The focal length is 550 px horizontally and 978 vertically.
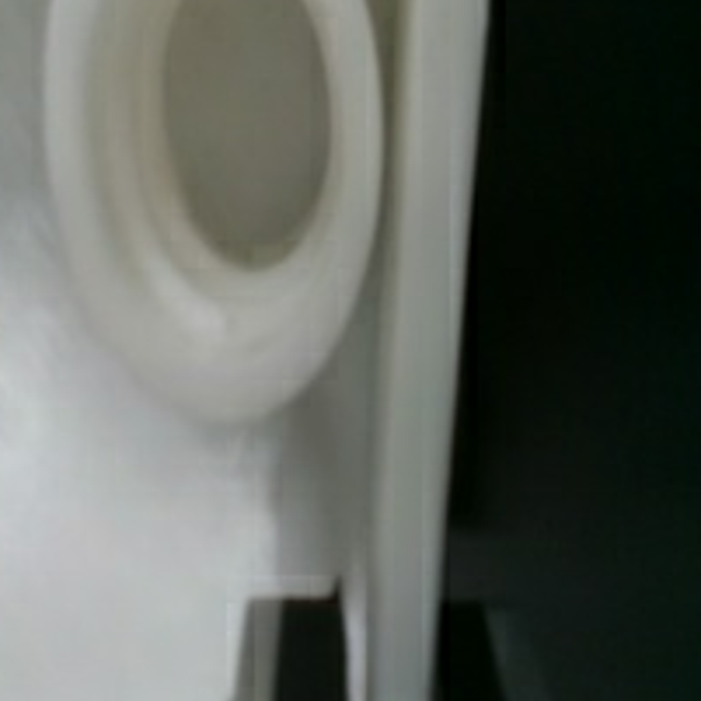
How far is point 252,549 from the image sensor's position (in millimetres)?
90

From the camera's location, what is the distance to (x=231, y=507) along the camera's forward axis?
0.289 feet

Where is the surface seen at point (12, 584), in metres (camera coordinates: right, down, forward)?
(-0.056, 0.022, 0.091)

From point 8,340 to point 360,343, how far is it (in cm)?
5.5

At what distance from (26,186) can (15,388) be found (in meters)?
0.02

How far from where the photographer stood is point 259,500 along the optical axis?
0.09 m

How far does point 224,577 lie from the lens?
3.56 inches

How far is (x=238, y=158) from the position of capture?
7.7 cm

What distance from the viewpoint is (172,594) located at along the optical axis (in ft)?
0.30

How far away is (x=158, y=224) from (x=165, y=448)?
0.091ft

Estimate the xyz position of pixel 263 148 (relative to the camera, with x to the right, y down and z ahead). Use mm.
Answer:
(-12, -16, 77)

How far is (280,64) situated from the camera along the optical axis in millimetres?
75

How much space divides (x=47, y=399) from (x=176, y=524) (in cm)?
2.2

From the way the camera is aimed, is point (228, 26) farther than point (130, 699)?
No

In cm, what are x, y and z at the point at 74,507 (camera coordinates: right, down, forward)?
(-4.4, 1.4, 8.8)

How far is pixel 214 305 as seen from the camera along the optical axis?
6.2 cm

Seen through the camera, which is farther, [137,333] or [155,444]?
[155,444]

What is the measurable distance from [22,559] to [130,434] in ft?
0.07

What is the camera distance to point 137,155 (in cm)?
6.5
